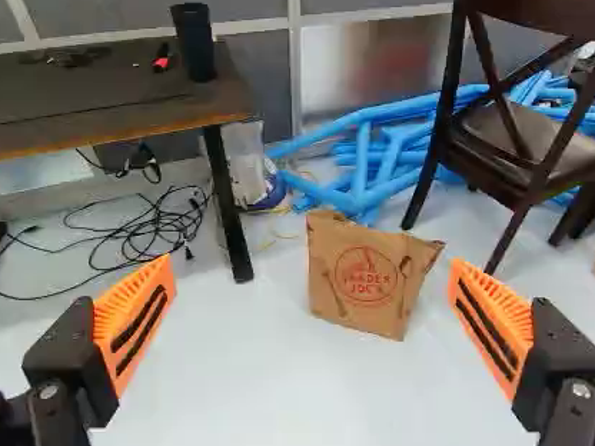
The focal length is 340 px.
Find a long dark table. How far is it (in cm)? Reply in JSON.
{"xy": [29, 112], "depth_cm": 74.3}
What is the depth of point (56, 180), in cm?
133.2
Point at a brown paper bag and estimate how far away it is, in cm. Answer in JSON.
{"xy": [364, 286], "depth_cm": 99.6}
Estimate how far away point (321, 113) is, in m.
1.58
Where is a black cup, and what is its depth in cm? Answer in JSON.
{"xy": [195, 43], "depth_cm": 80.5}
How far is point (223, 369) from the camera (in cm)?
94.6
